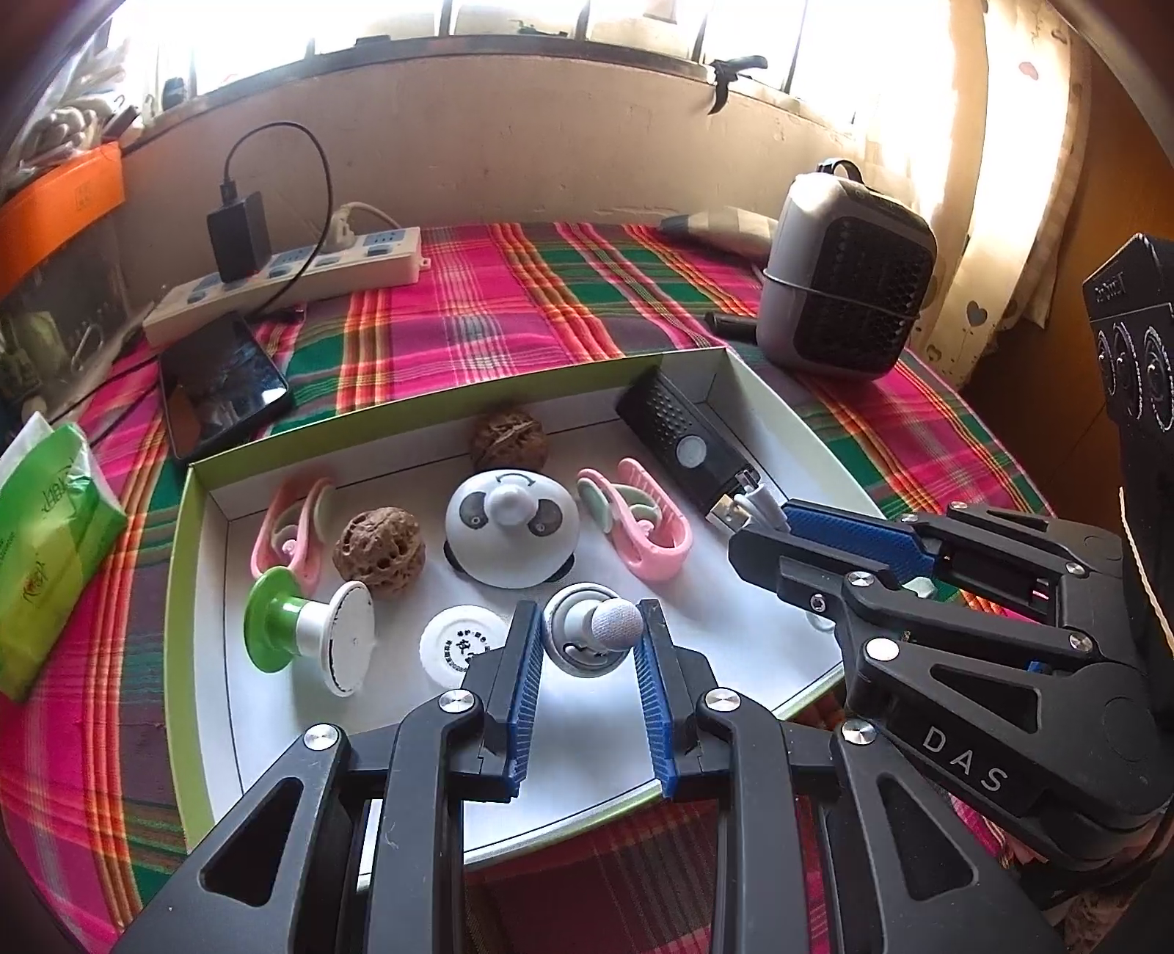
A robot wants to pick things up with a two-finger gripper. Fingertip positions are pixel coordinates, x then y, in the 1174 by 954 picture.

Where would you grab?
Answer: [[577, 456], [702, 611]]

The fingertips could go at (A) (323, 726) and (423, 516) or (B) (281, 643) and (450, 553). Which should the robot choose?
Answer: A

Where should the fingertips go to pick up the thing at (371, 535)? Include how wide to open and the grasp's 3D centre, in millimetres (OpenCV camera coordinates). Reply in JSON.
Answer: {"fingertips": [[313, 541], [432, 667]], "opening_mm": 66, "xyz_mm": [-71, 32, 130]}

